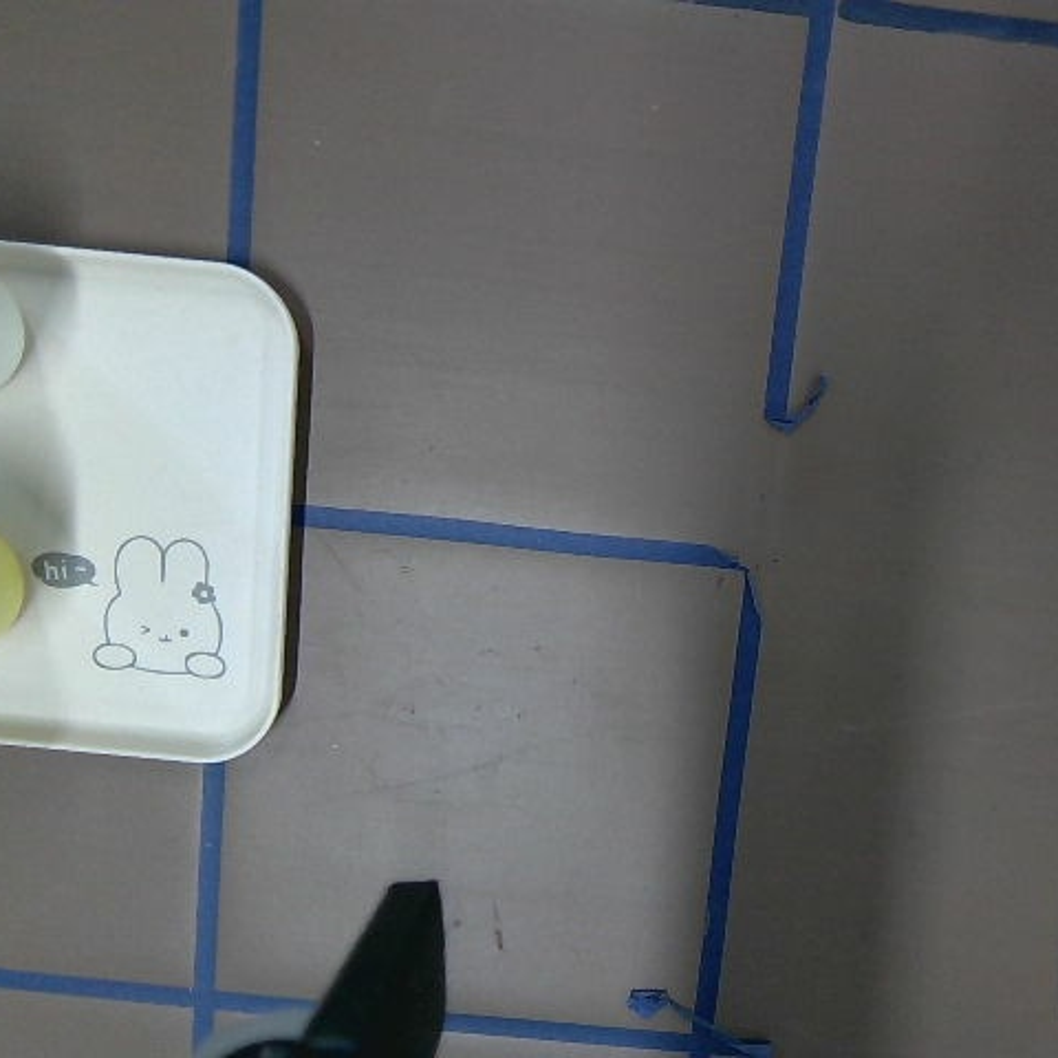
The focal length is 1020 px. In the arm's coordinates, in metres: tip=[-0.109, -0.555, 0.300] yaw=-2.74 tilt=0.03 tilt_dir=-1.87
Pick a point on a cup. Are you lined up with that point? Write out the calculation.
Cup: pixel (1, 336)
Where the gripper would land: (702, 600)
Error right in the picture ≈ -0.292 m
Error up in the picture ≈ 0.124 m
Picture right, in the arm's axes = (cos(yaw), sin(yaw)) = (cos(-2.74), sin(-2.74)) = (-0.920, -0.391)
Picture up, in the arm's axes = (-sin(yaw), cos(yaw)) = (0.391, -0.920)
Move = error right * picture right + error up * picture up = -0.292 * (-0.920, -0.391) + 0.124 * (0.391, -0.920) = (0.317, 0.000) m
Target = tip + move = (-0.109, -0.555) + (0.317, 0.000) = (0.208, -0.555) m
Length of the move = sqrt(0.317^2 + 0.000^2) = 0.317 m
Lined up (within 0.02 m)? 0.317 >= 0.02, so no
